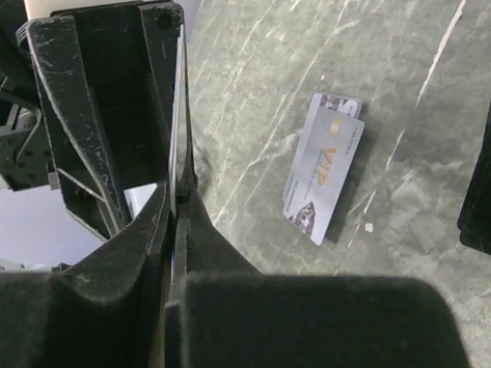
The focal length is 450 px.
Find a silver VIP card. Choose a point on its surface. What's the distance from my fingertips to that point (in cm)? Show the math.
Where the fingertips would meet: at (178, 196), depth ≈ 14.9 cm
Silver VIP card: at (332, 126), depth ≈ 30.7 cm
Forward = object depth - fingertip depth = 30.7 - 14.9 = 15.8 cm
Right of the fingertips ≈ 9.9 cm
Down from the fingertips ≈ -2.8 cm
Straight-line distance = √(forward² + right² + down²) = √(15.8² + 9.9² + (-2.8)²) = 18.9 cm
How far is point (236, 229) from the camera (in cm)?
43.3
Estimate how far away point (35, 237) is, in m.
0.83
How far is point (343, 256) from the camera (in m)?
0.28
